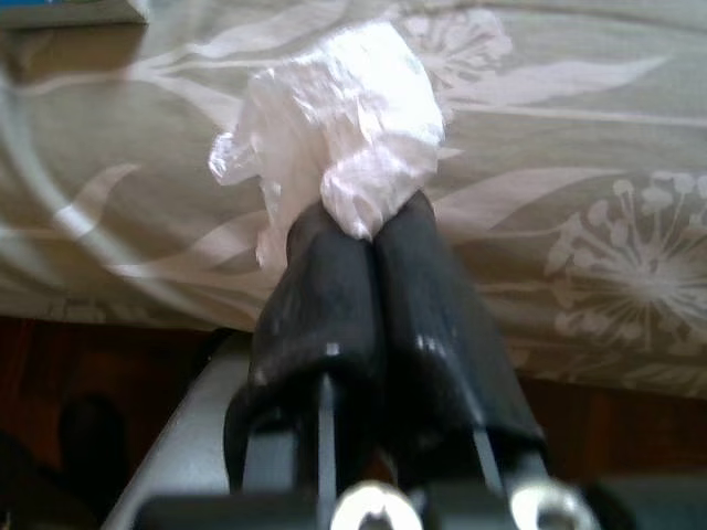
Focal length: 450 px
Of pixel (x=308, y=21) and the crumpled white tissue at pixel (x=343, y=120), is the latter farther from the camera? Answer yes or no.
No.
